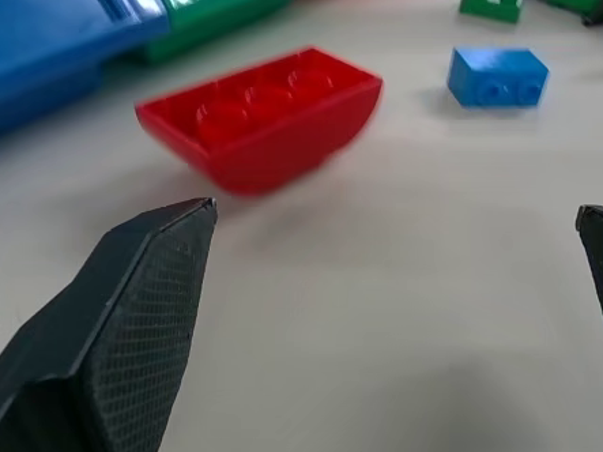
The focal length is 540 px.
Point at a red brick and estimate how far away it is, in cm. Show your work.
Pixel: (262, 109)
Endpoints: (179, 156), (381, 90)
Span in pixels = sqrt((381 - 179)^2 + (156 - 90)^2) = 213 px
Physical span ≈ 6.2 cm
Distance = focal length * physical span / span in pixels = 540 * 6.2 / 213 = 15.7 cm
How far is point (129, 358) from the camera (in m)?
0.064
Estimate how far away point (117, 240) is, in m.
0.075
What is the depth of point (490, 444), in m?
0.098
